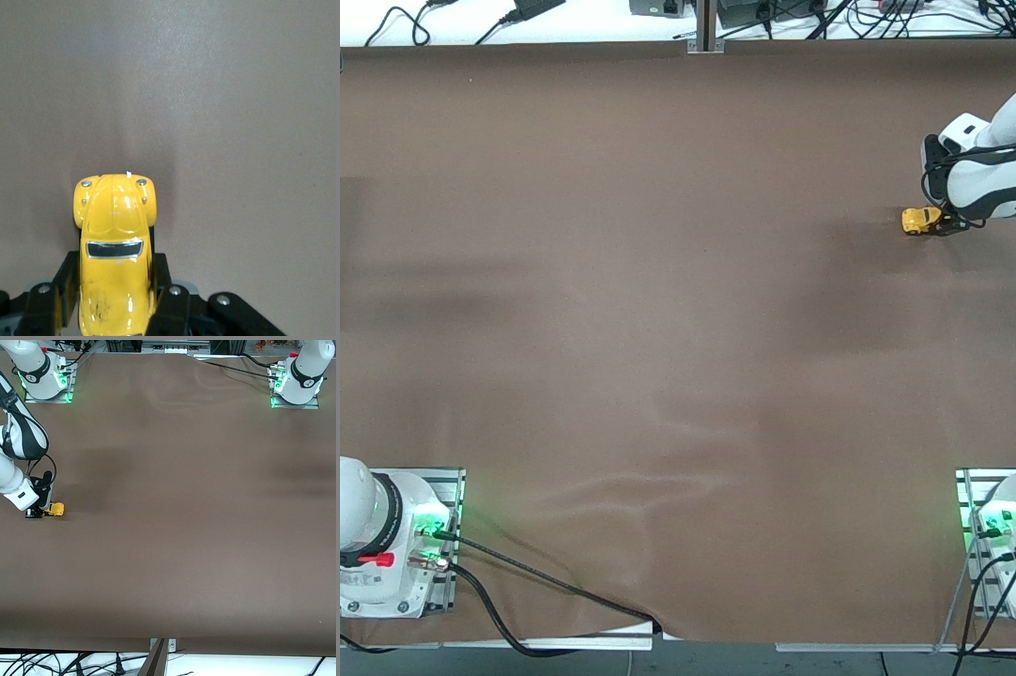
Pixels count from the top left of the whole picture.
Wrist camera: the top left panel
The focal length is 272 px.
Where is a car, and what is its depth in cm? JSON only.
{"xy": [115, 245], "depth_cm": 13.2}
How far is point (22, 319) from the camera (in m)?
0.092
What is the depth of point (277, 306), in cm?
17.3
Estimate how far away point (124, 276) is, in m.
0.129
